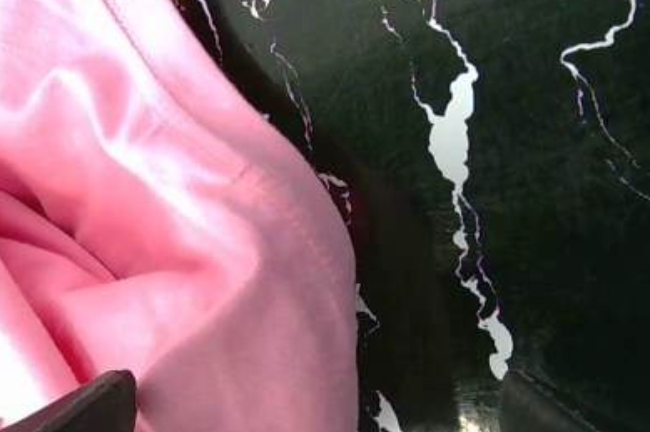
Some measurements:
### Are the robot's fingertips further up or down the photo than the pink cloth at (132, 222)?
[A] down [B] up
[A] down

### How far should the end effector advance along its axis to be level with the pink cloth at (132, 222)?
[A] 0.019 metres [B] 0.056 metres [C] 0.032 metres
[B] 0.056 metres

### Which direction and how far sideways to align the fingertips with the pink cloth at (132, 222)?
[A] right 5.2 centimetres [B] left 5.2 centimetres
[B] left 5.2 centimetres

